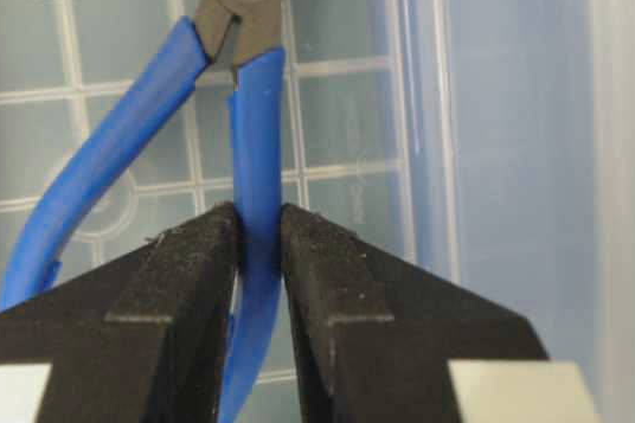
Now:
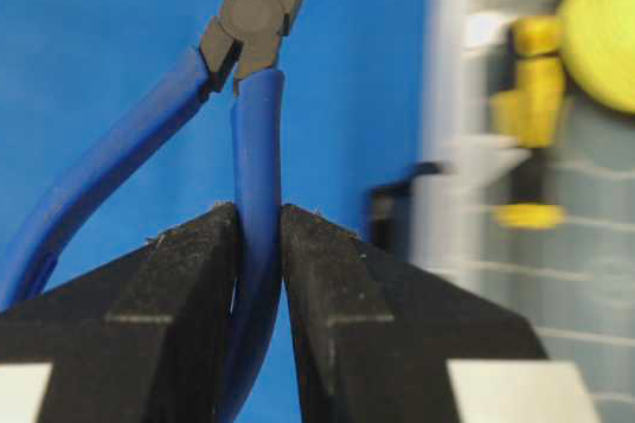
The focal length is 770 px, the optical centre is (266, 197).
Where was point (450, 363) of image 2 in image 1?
on the gripper
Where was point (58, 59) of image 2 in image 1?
out of view
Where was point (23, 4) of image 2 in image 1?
out of view
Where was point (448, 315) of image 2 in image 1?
on the gripper
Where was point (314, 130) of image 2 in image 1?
out of view
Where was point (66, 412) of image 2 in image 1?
on the gripper
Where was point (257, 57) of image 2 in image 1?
moved
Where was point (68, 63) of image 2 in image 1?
out of view
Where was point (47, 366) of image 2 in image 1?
on the gripper
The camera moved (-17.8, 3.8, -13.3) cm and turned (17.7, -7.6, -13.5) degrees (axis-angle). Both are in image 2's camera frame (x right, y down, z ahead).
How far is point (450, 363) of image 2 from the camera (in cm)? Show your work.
Match in image 1: it moves with the camera, so can't triangulate
Depth by eye ≈ 8.0 cm
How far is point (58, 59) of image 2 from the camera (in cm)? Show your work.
Match in image 1: out of view, so can't triangulate
Depth by eye ≈ 35.4 cm
